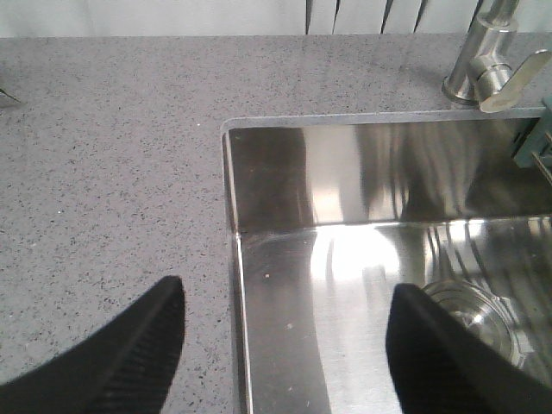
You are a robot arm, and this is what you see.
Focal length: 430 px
Calculate the tool-frame translation, excluding approach, that aligns the gripper with the steel faucet located at (481, 79). Answer: right by 231 mm and up by 12 mm
Along the approach direction, how far must the gripper still advance to reach the steel faucet located at (481, 79)? Answer: about 348 mm
